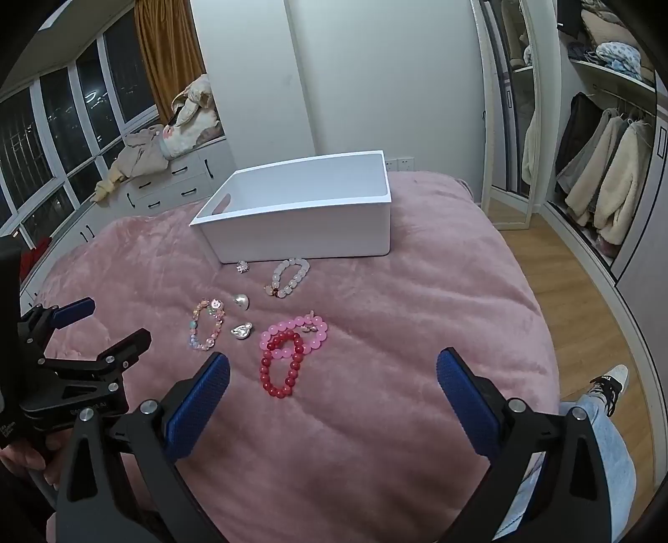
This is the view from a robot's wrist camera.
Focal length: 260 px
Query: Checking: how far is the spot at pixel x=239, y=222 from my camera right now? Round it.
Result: That's 33 cm.
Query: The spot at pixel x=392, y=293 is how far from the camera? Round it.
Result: About 30 cm.
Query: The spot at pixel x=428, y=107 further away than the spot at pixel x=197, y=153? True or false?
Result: false
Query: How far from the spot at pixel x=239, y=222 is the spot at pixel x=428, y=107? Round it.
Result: The distance is about 110 cm.
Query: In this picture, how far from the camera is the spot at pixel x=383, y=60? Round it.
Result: About 80 cm from the camera.
